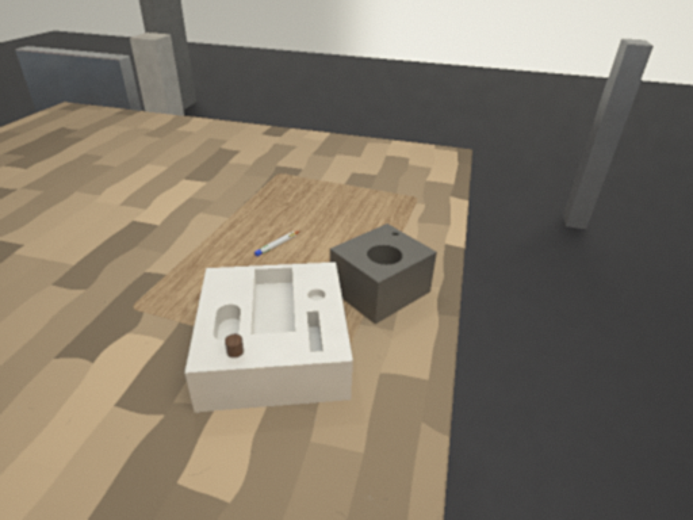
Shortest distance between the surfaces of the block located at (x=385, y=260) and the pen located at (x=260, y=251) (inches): 5.0 inches
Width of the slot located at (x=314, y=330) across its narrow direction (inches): 0.5 inches
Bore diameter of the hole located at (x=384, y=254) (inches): 1.8 inches
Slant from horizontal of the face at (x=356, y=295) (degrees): 90 degrees
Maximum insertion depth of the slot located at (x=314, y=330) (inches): 0.9 inches
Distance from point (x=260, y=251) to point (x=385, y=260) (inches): 7.7 inches
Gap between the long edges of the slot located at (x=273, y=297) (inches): 1.8 inches
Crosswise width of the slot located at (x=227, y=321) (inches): 1.1 inches
